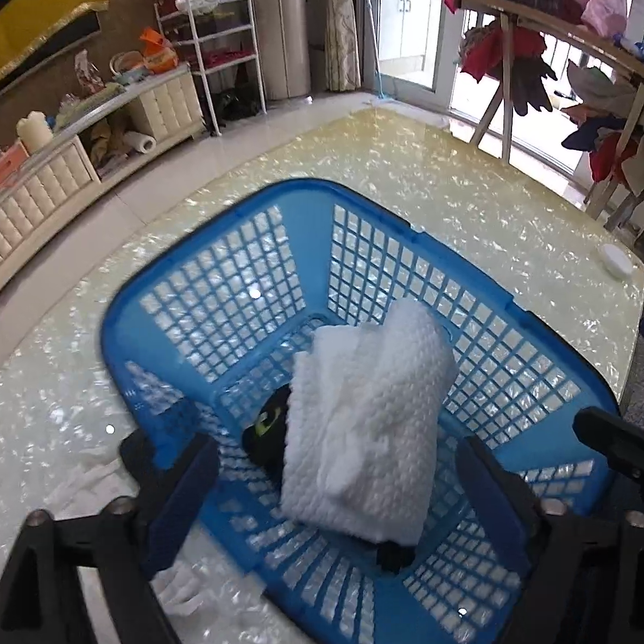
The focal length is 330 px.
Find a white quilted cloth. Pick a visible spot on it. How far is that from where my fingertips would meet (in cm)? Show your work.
Where the fingertips would meet: pixel (334, 431), depth ≈ 13.1 cm
White quilted cloth: pixel (371, 388), depth ≈ 16.7 cm
Ahead = object depth - fingertip depth = 16.7 - 13.1 = 3.6 cm
Right of the fingertips ≈ 1.9 cm
Down from the fingertips ≈ -1.3 cm
Total distance = √(ahead² + right² + down²) = √(3.6² + 1.9² + (-1.3)²) = 4.3 cm
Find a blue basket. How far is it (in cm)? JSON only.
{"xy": [210, 324], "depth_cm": 22.3}
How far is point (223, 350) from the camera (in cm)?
24.7
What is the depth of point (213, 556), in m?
0.210
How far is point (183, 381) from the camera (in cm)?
21.5
